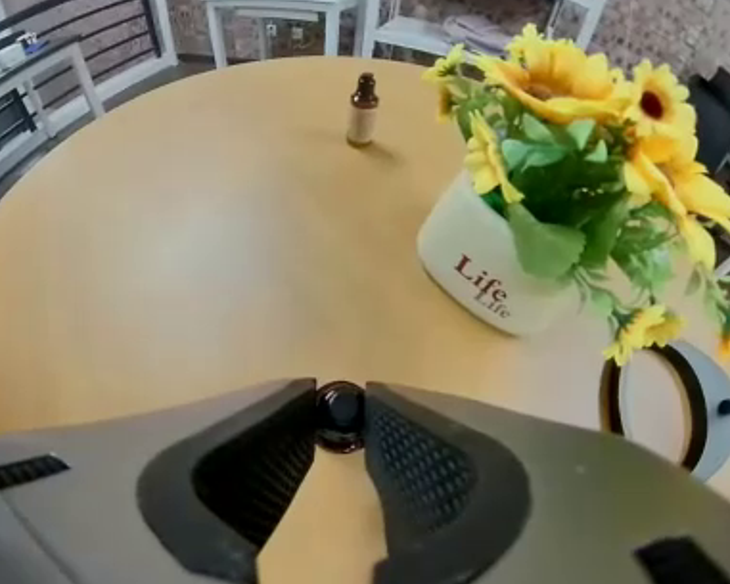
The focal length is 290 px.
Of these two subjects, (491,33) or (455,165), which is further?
(491,33)

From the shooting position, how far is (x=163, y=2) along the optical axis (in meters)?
1.377

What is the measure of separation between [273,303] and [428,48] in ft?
4.829

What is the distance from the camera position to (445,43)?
104.7 centimetres

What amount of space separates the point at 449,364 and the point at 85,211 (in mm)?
359

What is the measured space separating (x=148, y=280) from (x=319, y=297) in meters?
0.135

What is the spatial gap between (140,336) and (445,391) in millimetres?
210

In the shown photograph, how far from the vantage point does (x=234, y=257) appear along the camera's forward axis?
21.1 cm

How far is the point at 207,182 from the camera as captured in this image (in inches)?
9.64

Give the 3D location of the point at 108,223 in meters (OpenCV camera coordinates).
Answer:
(-0.241, -0.055, 0.205)

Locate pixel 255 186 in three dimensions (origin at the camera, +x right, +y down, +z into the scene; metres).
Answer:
(-0.105, -0.099, 0.250)

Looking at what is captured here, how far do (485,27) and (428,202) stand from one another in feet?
4.751

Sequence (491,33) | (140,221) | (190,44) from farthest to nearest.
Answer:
1. (190,44)
2. (491,33)
3. (140,221)

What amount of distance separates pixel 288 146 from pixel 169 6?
10.571ft

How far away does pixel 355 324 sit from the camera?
20.1 centimetres

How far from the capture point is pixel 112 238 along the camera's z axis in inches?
7.86

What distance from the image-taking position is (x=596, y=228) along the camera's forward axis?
0.379ft

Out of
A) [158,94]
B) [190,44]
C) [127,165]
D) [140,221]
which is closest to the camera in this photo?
[140,221]

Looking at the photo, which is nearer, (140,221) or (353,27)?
(140,221)

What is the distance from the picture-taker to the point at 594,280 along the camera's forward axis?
0.121 meters

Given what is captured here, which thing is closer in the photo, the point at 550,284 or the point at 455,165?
the point at 550,284

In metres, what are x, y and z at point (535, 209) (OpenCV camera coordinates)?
(0.084, -0.037, 0.128)

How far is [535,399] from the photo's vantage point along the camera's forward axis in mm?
191
